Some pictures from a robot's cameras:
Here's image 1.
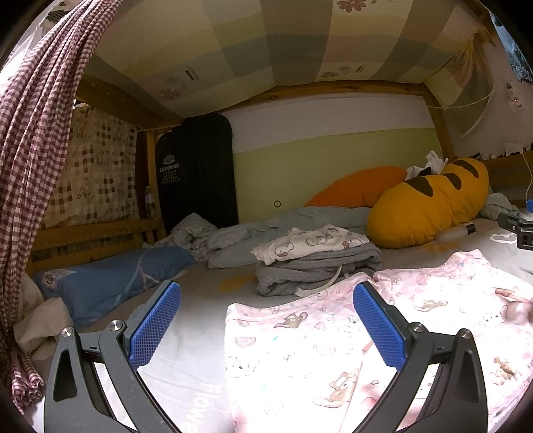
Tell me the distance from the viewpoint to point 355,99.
1.026 meters
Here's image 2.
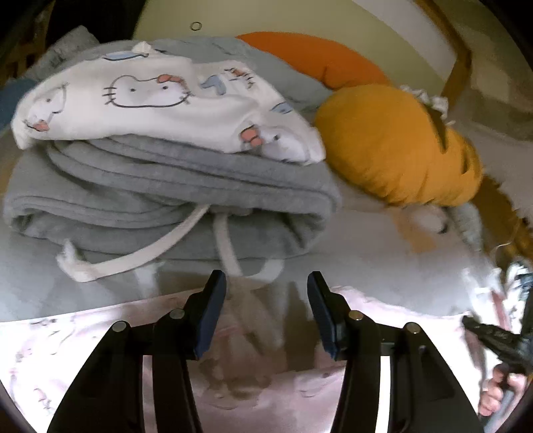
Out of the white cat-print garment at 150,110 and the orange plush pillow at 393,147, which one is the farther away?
the orange plush pillow
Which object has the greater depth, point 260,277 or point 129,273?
point 260,277
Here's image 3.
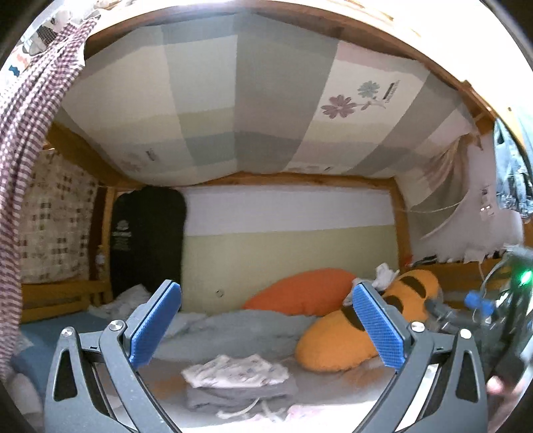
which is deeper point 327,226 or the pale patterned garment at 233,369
point 327,226
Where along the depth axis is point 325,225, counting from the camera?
1.226 meters
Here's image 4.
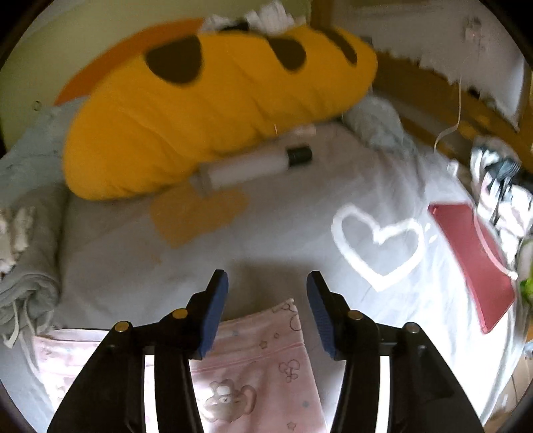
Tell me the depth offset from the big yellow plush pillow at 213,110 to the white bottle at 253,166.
0.062 meters
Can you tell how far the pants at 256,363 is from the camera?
0.130 meters
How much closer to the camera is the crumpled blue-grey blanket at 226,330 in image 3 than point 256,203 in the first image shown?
0.376 meters
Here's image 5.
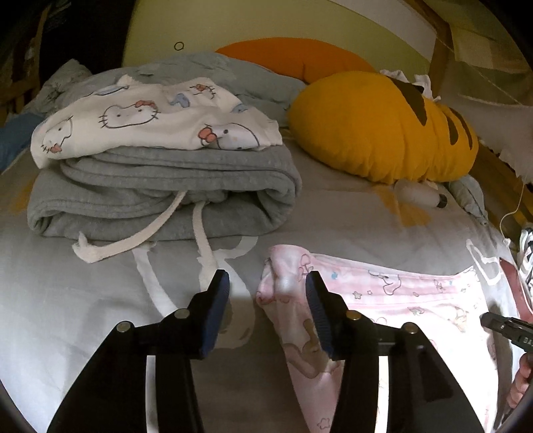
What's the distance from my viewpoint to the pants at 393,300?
0.141 meters
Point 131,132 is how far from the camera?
0.112 meters
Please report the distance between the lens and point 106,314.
0.098 meters
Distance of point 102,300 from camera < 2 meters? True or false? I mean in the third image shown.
true
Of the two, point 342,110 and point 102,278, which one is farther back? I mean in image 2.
point 342,110
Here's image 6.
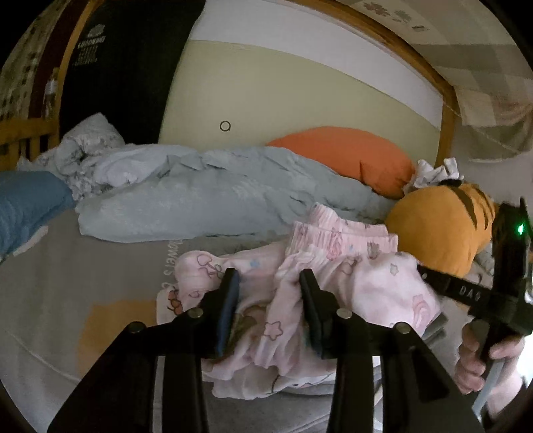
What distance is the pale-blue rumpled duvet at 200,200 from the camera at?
0.347 meters
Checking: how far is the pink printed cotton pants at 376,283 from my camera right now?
0.094 meters
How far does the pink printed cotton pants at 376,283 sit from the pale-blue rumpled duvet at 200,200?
0.314 meters
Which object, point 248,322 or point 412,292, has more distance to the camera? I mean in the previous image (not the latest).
point 412,292
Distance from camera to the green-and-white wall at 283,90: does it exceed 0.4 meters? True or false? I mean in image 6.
true
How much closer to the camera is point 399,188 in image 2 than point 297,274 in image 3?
0.833 meters
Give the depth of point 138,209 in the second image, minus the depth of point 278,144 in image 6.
-0.464 meters
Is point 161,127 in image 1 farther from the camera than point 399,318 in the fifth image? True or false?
true
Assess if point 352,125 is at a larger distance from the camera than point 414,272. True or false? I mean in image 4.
true
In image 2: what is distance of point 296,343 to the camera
0.119 meters
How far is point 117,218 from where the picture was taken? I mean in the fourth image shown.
0.226 meters
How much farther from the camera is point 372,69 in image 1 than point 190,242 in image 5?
0.585 meters
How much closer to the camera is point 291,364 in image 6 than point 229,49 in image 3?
0.267 meters
